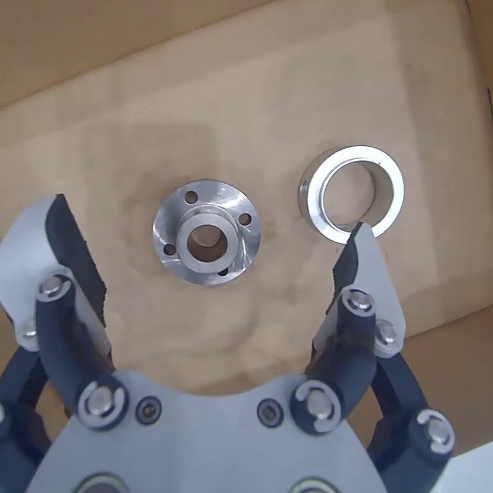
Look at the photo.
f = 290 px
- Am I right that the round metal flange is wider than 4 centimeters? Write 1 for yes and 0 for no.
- 1
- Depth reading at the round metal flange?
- 14.5 centimeters
